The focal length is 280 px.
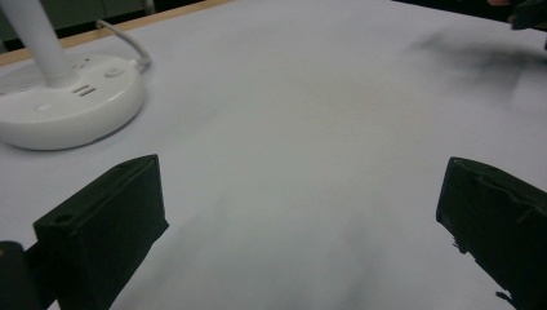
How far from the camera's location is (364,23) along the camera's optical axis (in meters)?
0.442

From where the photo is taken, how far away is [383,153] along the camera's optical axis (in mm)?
221

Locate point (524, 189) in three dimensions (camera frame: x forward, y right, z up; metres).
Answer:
(0.067, 0.061, -0.008)

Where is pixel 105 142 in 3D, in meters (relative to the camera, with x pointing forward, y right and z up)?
(0.219, -0.132, 0.009)

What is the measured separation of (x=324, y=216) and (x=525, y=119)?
232 mm

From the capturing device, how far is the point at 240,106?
26.2 cm

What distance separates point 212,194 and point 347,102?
16.3 centimetres

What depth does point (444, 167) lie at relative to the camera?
211 millimetres

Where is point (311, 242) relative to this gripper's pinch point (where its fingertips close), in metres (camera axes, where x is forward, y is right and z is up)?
(0.050, 0.012, -0.044)

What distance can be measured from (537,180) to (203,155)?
0.247 m

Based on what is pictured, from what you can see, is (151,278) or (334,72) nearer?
(151,278)

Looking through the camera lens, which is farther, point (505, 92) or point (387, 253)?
point (505, 92)

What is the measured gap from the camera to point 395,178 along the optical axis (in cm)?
20.1

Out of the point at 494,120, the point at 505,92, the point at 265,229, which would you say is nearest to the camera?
the point at 265,229

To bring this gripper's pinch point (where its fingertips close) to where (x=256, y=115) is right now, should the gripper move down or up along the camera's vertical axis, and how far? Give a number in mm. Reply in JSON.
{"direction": "up", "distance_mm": 42}

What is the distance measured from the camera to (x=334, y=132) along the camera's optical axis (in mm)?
238

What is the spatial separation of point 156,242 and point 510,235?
157mm

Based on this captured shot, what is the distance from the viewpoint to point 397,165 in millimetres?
211

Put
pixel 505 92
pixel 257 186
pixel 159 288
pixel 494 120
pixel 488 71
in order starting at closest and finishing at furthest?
pixel 159 288
pixel 257 186
pixel 494 120
pixel 505 92
pixel 488 71

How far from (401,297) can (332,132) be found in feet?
0.440

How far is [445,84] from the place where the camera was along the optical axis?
305 millimetres

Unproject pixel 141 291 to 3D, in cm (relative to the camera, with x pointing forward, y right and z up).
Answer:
(13.9, -6.6, -6.9)

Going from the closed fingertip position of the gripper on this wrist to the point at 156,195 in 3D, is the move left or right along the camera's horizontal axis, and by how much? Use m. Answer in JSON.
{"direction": "left", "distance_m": 0.045}

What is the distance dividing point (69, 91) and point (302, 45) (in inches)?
10.61

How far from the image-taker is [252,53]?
1.146 ft

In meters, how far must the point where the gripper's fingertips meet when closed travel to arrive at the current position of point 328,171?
0.097

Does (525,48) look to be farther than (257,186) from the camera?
Yes
